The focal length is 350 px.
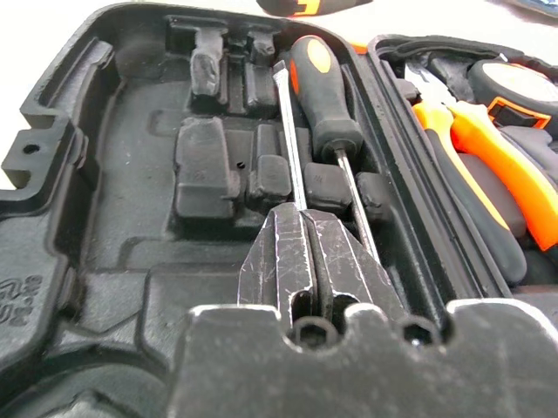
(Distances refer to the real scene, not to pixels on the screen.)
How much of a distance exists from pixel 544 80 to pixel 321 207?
0.621ft

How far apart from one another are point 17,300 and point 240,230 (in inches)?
2.77

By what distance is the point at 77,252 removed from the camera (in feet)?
0.374

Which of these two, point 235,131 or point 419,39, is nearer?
point 235,131

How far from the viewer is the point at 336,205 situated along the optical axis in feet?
0.431

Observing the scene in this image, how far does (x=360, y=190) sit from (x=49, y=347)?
0.373 feet

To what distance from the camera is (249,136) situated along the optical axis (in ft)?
0.526

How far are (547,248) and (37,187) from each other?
7.63 inches

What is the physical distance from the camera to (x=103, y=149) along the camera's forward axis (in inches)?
5.92

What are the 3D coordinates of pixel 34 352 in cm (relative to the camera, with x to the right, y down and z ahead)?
(-5.9, 3.6, 8.3)

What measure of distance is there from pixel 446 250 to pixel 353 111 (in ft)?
0.291

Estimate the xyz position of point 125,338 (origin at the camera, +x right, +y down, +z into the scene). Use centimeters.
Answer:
(-4.0, 3.6, 9.2)

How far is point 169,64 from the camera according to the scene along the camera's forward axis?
192mm

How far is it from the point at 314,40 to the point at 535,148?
0.131 meters

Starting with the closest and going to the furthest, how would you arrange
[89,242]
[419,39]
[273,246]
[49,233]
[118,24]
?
[273,246] < [49,233] < [89,242] < [118,24] < [419,39]

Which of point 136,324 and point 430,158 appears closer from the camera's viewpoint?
point 136,324

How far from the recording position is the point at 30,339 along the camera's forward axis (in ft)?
0.274

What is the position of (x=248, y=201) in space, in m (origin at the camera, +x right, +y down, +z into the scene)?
(-0.010, -0.002, 0.132)

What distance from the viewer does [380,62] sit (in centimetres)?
19.6

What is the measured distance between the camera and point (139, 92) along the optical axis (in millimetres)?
180

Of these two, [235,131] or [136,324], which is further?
[235,131]

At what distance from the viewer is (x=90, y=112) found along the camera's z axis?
0.145 metres

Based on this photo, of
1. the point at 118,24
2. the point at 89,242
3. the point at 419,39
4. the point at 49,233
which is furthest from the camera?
the point at 419,39
